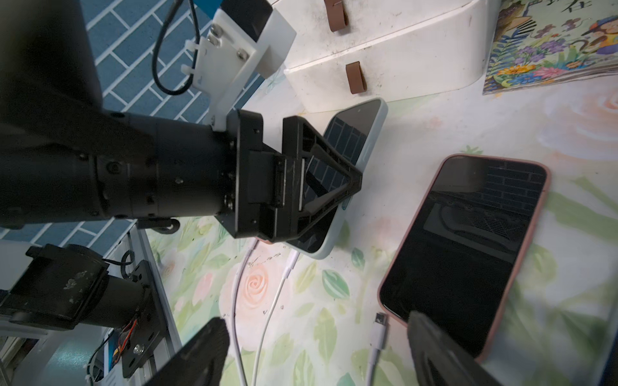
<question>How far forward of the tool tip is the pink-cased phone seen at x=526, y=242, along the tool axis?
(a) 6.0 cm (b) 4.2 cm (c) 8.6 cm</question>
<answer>a</answer>
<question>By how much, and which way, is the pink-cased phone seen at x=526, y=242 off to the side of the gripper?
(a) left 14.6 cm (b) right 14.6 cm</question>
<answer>b</answer>
